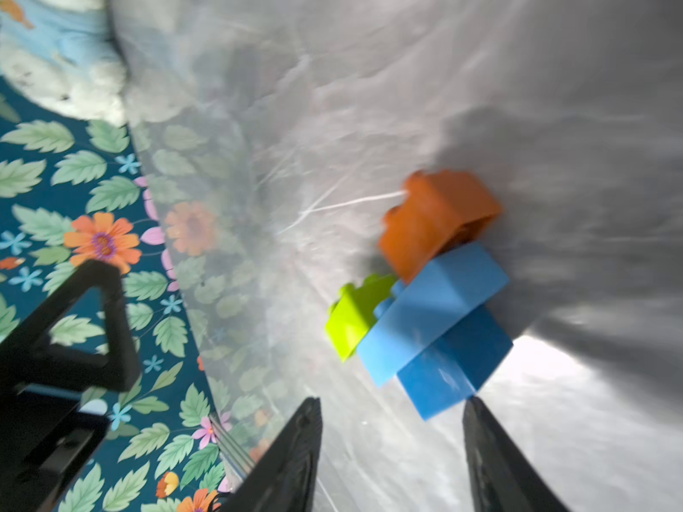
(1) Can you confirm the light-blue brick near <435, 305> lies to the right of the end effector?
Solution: Yes.
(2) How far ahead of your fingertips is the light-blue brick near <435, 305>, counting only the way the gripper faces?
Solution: About 0.5in.
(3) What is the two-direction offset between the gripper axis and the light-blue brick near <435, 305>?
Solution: Right: 0.6in, then up: 1.3in.
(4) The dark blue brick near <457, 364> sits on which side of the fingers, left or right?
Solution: Right.
